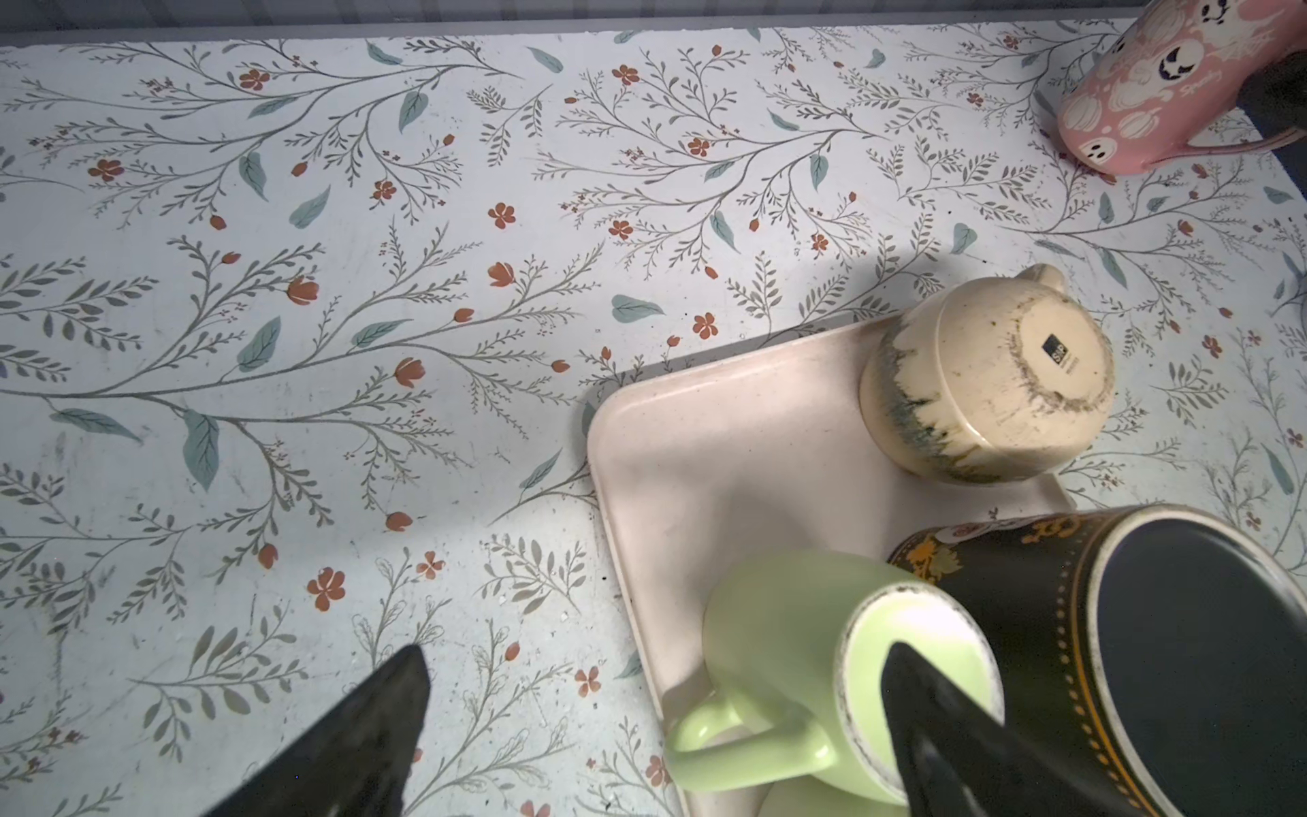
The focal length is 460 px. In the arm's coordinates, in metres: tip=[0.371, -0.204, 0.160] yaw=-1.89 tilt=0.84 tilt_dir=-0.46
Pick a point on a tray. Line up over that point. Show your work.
Tray: at (737, 461)
Where the gripper would land: (609, 621)
Error right in the image ≈ 0.071 m
Error up in the image ≈ 0.079 m
Image right, in the arm's axes = (cos(yaw), sin(yaw)) = (cos(-1.89), sin(-1.89)) = (-0.314, -0.949)
Image up, in the arm's axes = (-sin(yaw), cos(yaw)) = (0.949, -0.314)
Move = error right * image right + error up * image up = 0.071 * (-0.314, -0.949) + 0.079 * (0.949, -0.314) = (0.053, -0.092) m
Goal = tip + move = (0.371, -0.204) + (0.053, -0.092) = (0.424, -0.296) m
Length of the move = sqrt(0.053^2 + (-0.092)^2) = 0.106 m
Lined up already (within 0.02 m)? 0.106 >= 0.02, so no
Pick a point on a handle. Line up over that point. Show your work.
Handle: at (792, 750)
Where the gripper would land: (609, 621)
Error right in the image ≈ 0.053 m
Error up in the image ≈ -0.030 m
Image right, in the arm's axes = (cos(yaw), sin(yaw)) = (cos(-1.89), sin(-1.89)) = (-0.314, -0.949)
Image up, in the arm's axes = (-sin(yaw), cos(yaw)) = (0.949, -0.314)
Move = error right * image right + error up * image up = 0.053 * (-0.314, -0.949) + (-0.030) * (0.949, -0.314) = (-0.045, -0.041) m
Goal = tip + move = (0.371, -0.204) + (-0.045, -0.041) = (0.326, -0.245) m
Length of the move = sqrt((-0.045)^2 + (-0.041)^2) = 0.061 m
Lined up already (within 0.02 m)? 0.061 >= 0.02, so no
